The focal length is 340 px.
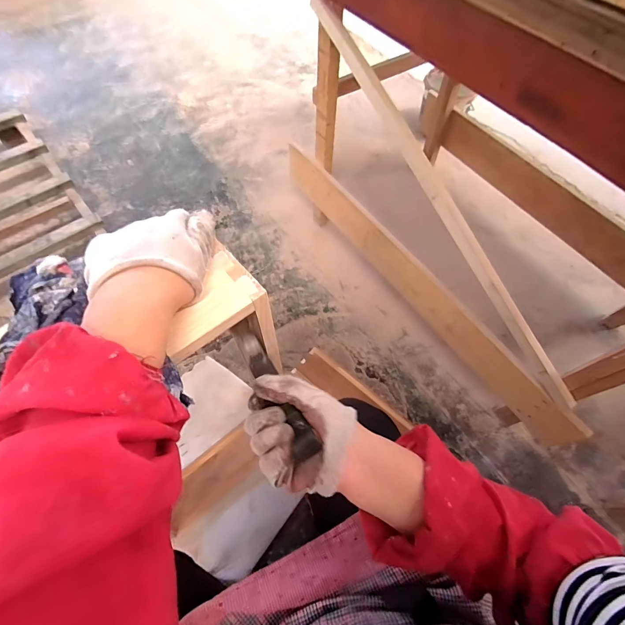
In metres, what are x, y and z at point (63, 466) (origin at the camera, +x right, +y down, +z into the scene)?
(-0.123, 0.077, 0.167)

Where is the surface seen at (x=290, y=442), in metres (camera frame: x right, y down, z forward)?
(-0.018, 0.108, 0.275)

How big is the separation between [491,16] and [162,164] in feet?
4.567

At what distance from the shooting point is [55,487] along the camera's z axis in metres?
0.162

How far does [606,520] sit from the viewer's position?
82.2 cm

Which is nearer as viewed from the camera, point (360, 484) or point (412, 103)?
point (360, 484)

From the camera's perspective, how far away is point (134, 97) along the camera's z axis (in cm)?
177.7

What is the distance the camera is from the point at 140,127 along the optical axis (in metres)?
1.653

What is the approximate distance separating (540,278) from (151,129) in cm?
182.3

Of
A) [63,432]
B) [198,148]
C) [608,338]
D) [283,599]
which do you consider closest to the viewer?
[63,432]

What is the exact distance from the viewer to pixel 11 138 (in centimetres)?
148.2

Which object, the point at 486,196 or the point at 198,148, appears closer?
the point at 486,196

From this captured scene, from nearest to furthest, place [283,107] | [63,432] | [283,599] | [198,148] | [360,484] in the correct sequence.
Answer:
1. [63,432]
2. [360,484]
3. [283,599]
4. [198,148]
5. [283,107]

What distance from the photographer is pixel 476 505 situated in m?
0.289

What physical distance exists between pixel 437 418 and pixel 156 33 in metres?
2.605

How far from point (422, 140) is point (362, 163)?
0.275 meters

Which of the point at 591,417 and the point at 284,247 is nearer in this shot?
the point at 591,417

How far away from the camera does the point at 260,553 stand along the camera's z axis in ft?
2.568

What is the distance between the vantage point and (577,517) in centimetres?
28.9

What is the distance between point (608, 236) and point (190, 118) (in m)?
1.794

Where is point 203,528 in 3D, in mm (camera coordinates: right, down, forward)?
(-259, 515, 788)

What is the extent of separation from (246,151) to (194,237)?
1452 mm

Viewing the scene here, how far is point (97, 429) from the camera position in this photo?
178mm
